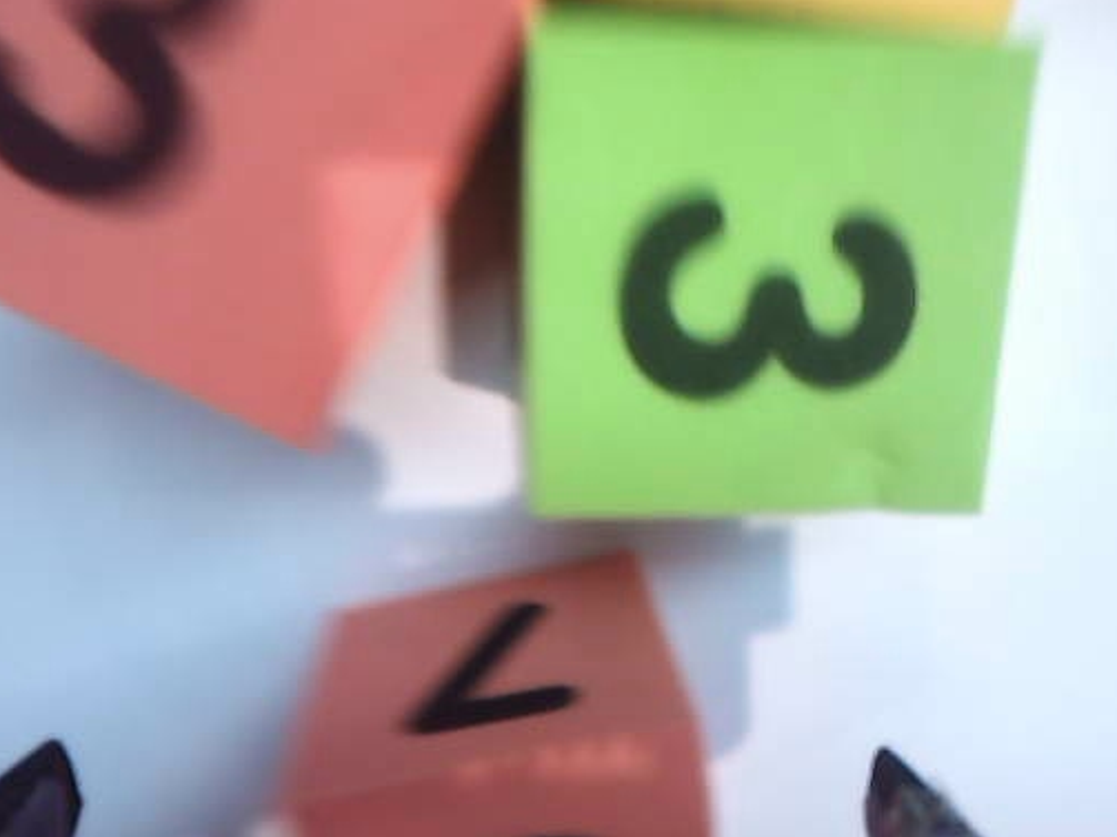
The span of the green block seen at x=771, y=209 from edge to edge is 50 mm.
